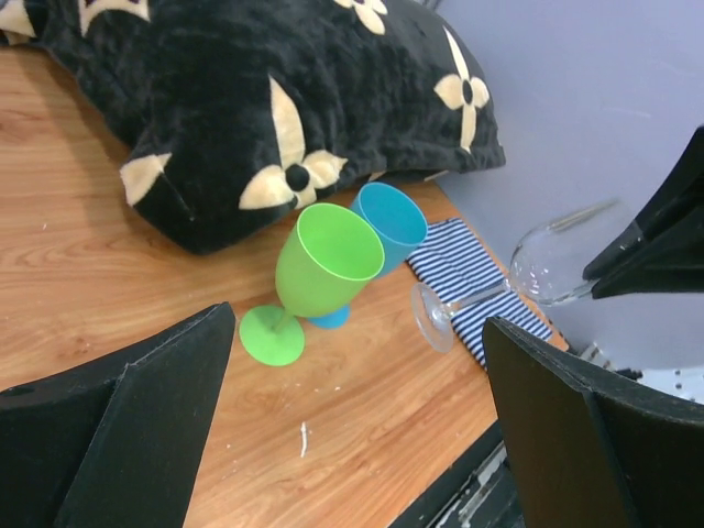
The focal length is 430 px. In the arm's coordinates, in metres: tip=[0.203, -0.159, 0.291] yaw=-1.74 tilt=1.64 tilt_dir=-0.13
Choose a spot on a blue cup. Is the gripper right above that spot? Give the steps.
Blue cup: at (387, 208)
Spot straight below the gripper: (182, 517)
Gap right in the image: about 0.100 m
Gap up in the image: about 0.280 m
Image right, in the arm's axes = (cos(yaw), sin(yaw)) = (cos(-1.74), sin(-1.74)) = (-0.168, -0.986)
Image up, in the arm's axes = (-sin(yaw), cos(yaw)) = (0.986, -0.168)
Move = gap right * image right + gap up * image up = 0.100 * (-0.168, -0.986) + 0.280 * (0.986, -0.168) = (0.259, -0.146) m
Target = tip + move = (0.203, -0.159) + (0.259, -0.146) = (0.462, -0.305) m
Distance to move = sqrt(0.259^2 + (-0.146)^2) = 0.297 m
Lined up (within 0.02 m)? 0.297 >= 0.02, so no
